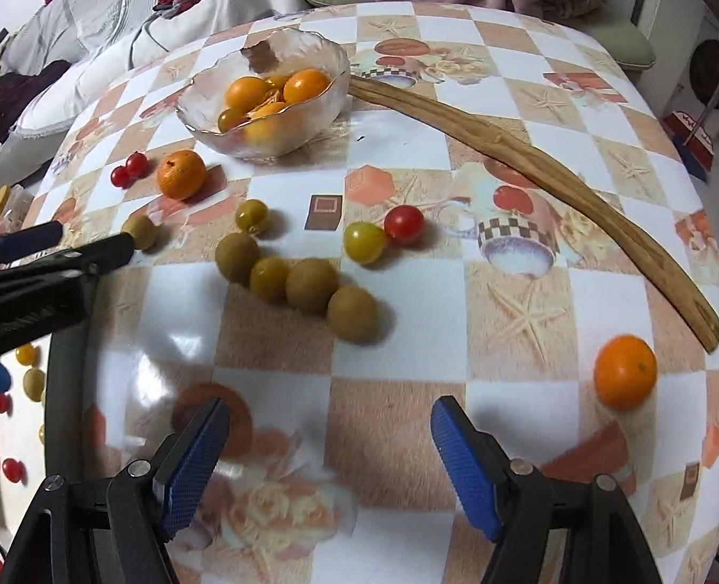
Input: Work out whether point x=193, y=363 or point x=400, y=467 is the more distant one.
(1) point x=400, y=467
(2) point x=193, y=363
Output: 2
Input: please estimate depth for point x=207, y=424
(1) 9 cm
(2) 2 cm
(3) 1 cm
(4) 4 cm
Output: 1
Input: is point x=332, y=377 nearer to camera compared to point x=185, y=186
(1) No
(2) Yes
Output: 2
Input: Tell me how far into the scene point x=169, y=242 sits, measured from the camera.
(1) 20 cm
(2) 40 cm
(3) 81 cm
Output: 1
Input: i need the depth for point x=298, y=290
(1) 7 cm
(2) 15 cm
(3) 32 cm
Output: 2
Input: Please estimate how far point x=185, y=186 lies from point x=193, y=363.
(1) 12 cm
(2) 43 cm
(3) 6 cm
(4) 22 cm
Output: 1
